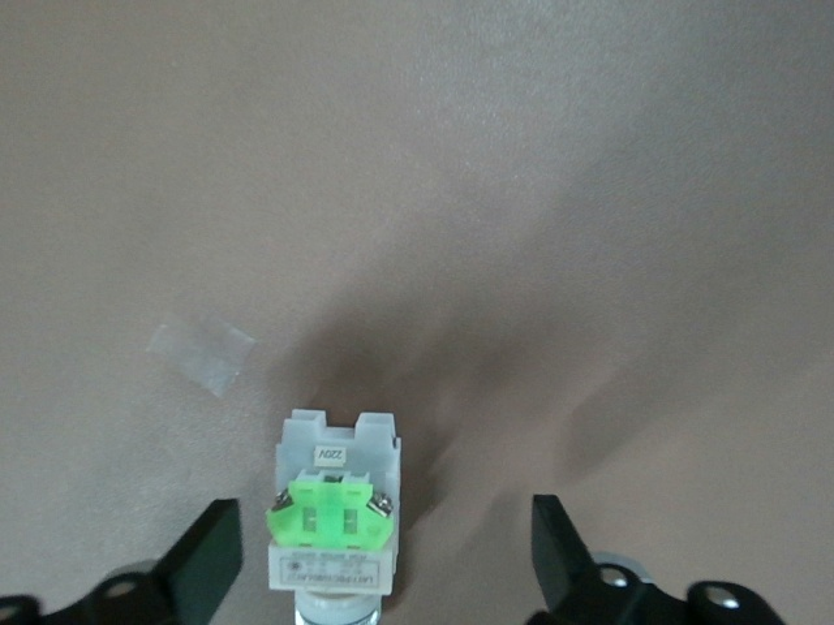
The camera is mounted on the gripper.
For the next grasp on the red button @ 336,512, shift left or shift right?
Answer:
With respect to the fingers, the red button @ 336,512 is located on the left.
